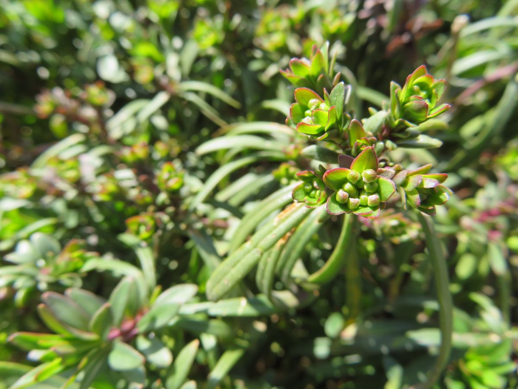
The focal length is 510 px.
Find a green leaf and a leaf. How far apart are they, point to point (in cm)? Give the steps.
Green leaf: pixel (121, 299), depth: about 13.0 cm
Leaf: pixel (209, 90), depth: about 16.2 cm
Gap in the image plane: about 6.3 cm
Depth gap = 16.2 - 13.0 = 3.2 cm
Distance = sqrt(gap in the image plane^2 + depth gap^2) = sqrt(6.3^2 + 3.2^2) = 7.1 cm
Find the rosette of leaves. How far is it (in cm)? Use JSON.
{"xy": [359, 186], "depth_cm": 9.9}
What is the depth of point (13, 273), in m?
0.14
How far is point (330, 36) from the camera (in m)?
0.16
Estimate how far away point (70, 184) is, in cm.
15.1
